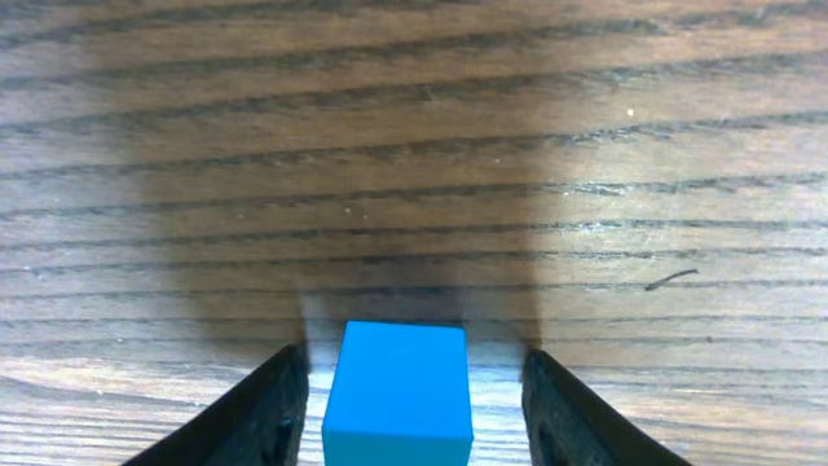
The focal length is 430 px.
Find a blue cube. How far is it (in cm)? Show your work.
Location: (397, 414)
Endpoints: (331, 393), (468, 393)
Span in pixels = 468 - 331 = 137 px
True span: about 2.5 cm
Depth = focal length * true span / span in pixels = 430 * 2.5 / 137 = 7.8 cm
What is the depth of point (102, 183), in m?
0.079
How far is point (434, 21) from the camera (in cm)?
6.4
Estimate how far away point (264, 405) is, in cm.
7.3
